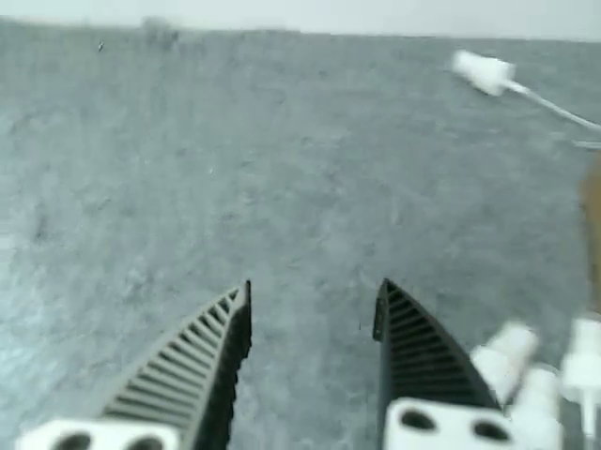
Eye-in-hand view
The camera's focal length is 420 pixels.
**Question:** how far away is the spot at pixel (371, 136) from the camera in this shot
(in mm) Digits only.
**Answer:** 274

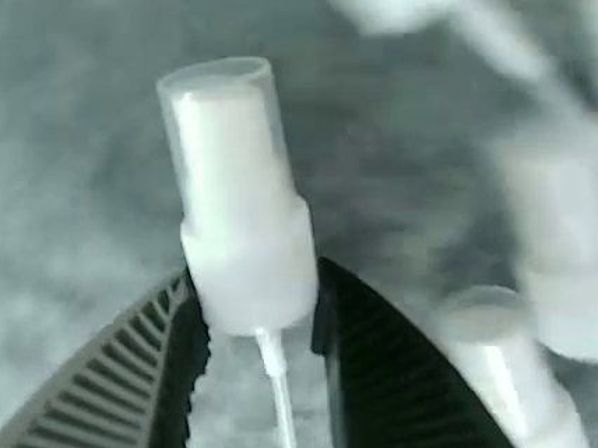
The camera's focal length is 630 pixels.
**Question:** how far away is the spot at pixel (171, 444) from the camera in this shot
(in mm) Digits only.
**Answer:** 96

